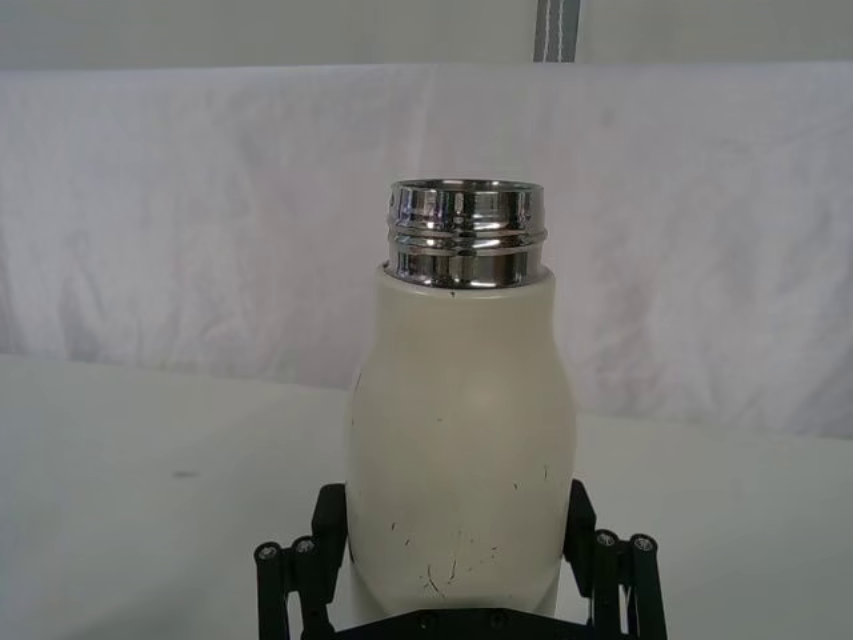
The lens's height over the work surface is 9.3 inches.
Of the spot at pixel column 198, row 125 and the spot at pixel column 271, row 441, the spot at pixel column 198, row 125 is higher.
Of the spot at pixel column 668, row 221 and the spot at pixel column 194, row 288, the spot at pixel column 194, row 288 is lower.
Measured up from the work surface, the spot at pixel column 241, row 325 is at 1.4 inches.
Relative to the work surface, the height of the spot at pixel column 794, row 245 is 6.1 inches.
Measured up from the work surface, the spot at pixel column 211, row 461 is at 0.0 inches.
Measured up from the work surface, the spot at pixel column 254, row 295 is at 2.9 inches.
